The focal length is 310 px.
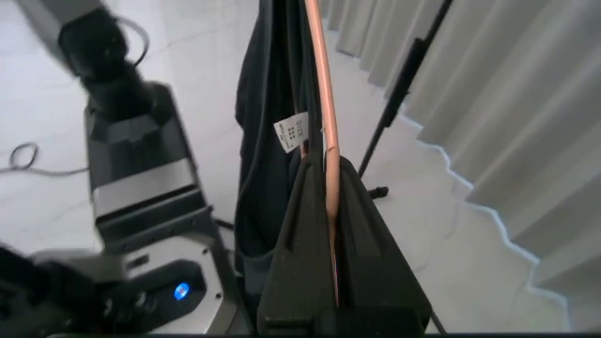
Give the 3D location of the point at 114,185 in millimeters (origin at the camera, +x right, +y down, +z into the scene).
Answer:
(-264, 24, 435)

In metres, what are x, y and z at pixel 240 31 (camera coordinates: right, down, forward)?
(-0.388, -0.941, 2.072)

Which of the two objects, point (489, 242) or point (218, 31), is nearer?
point (489, 242)

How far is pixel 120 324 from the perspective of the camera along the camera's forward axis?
34.0 centimetres

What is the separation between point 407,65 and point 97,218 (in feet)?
2.590

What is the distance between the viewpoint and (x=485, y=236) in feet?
4.286

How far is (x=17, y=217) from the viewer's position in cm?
106.5

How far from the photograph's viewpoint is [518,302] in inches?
44.74

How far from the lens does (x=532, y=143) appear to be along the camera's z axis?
3.697 ft

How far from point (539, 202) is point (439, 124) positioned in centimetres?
55.6

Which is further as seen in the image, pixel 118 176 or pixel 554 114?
pixel 554 114

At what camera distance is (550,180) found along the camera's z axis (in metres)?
1.116

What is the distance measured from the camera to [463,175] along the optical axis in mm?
1472

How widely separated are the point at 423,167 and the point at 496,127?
1.208 ft

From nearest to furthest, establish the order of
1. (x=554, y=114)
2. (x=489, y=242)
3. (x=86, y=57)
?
1. (x=86, y=57)
2. (x=554, y=114)
3. (x=489, y=242)

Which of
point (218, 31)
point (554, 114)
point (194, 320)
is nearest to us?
point (194, 320)

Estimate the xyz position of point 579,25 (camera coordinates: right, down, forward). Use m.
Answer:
(0.886, -0.449, 0.939)

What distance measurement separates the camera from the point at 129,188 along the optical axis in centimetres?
43.4

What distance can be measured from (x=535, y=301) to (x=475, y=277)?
0.230m

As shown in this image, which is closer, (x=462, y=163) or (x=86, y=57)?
(x=86, y=57)

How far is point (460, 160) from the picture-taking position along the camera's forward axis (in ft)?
4.792

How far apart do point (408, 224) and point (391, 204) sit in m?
0.115

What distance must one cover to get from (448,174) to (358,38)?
3.487 feet
